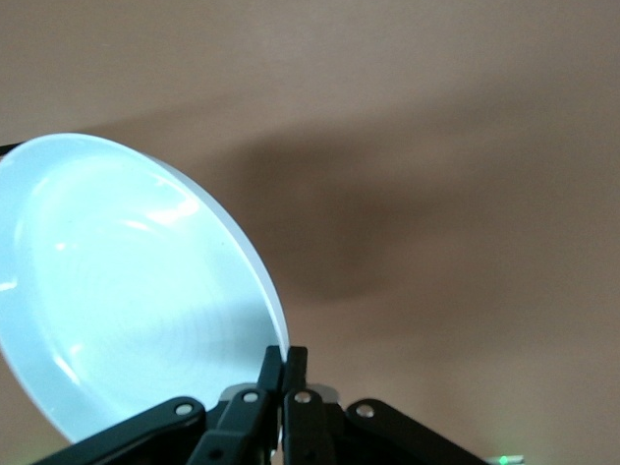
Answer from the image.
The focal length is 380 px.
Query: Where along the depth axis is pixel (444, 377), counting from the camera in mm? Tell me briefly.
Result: The depth is 474 millimetres.
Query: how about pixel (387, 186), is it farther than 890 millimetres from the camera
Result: no
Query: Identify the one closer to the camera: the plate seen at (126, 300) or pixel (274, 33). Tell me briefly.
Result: The plate seen at (126, 300) is the nearer one.
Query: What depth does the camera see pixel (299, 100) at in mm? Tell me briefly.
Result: Looks like 372 millimetres.
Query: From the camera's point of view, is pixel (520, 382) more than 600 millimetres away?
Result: no
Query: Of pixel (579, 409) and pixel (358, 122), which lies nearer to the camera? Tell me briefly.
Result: Pixel (358, 122) is the nearer one.
